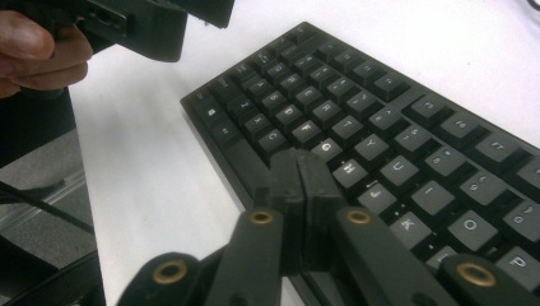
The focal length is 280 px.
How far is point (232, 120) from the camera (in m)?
0.20
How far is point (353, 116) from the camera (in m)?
0.17
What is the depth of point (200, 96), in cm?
21.5
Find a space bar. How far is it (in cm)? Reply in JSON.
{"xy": [252, 171], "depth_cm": 16.2}
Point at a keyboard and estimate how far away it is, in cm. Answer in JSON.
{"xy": [426, 165], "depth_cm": 13.4}
